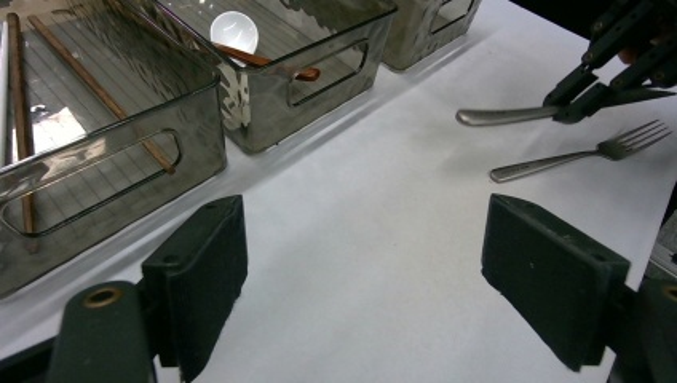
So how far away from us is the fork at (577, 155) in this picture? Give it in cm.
32.0 centimeters

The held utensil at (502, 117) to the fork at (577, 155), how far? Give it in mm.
110 millimeters

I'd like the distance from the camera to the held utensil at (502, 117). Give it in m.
0.270 meters

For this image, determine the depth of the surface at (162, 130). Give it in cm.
18.3 centimeters

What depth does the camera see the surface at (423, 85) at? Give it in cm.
35.0 centimeters

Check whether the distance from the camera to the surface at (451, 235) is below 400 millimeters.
yes

